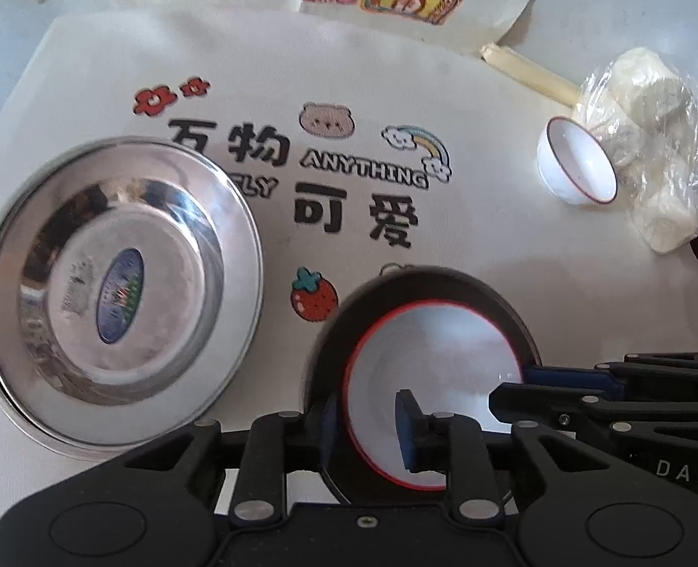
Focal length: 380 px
Question: What's the camera depth reading for the spot at pixel (116, 277)?
Answer: 178 millimeters

Question: Let me know the depth of the spot at pixel (218, 345).
Answer: 167 millimeters

Question: The spot at pixel (218, 345) and the spot at pixel (256, 443): distance?
Answer: 93 millimeters

Question: Tell me the distance from the viewpoint to the spot at pixel (461, 374).
Answer: 169 millimeters

Question: From where this photo was taken, how far away is the spot at pixel (636, 425)?
Answer: 94 millimeters

